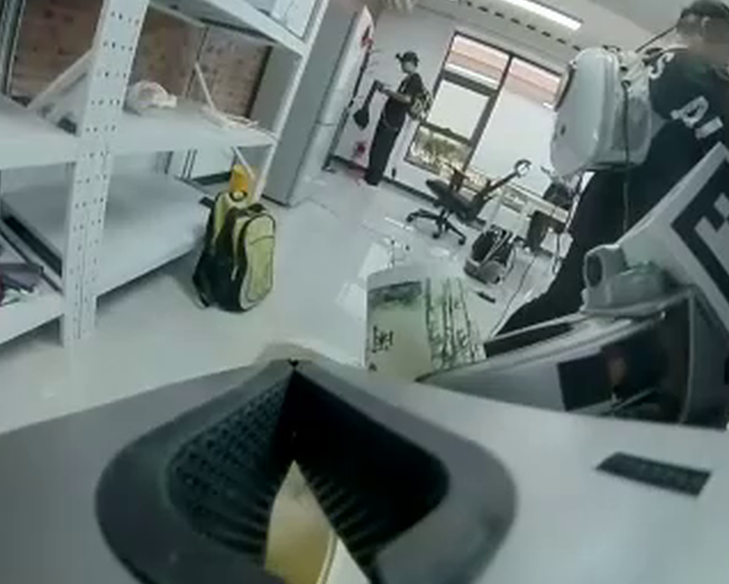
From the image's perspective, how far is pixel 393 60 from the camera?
4.039 metres

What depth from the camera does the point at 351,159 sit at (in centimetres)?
445.1

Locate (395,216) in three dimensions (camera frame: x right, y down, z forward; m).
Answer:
(0.328, -0.756, 3.516)

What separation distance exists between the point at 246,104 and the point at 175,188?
1.077 m

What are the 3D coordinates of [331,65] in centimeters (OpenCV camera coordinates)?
(-16.6, -145.8, 192.5)

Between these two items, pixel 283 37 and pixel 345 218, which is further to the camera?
pixel 345 218

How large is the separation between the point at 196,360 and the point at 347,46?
2047 millimetres

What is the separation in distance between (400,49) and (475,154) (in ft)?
5.947

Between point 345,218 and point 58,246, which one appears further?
point 345,218

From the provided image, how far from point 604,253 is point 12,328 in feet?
3.254

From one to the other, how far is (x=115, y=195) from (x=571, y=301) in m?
1.766

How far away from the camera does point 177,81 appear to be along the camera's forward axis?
53.83 inches

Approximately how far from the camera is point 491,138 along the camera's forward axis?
454.3cm

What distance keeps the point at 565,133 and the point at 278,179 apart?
1843 millimetres

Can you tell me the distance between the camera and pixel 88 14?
72.1cm

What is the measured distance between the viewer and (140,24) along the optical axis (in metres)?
0.460

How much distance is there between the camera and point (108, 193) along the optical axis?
112.9 cm

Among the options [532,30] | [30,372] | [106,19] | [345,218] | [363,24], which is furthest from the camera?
[532,30]

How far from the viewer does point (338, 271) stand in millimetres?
1945

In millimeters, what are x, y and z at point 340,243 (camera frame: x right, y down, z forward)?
(-154, -313, 2281)

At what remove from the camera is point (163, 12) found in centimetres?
102.0

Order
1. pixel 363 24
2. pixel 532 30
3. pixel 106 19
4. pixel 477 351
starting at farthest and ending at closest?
pixel 532 30, pixel 363 24, pixel 106 19, pixel 477 351

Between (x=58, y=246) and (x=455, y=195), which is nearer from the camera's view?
(x=58, y=246)
